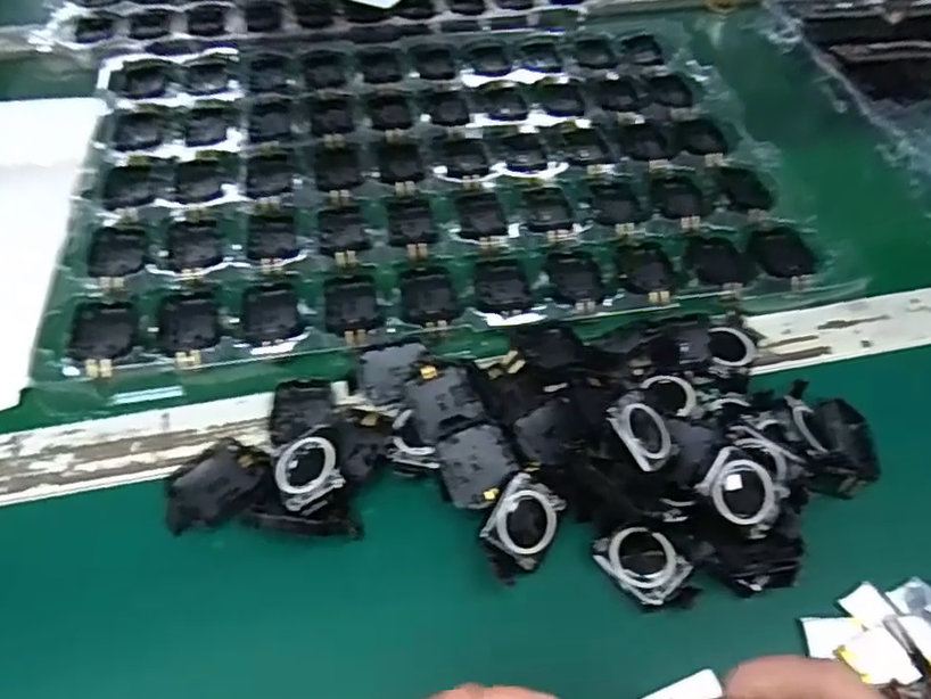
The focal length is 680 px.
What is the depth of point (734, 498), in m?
0.30
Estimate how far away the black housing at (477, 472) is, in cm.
32.5
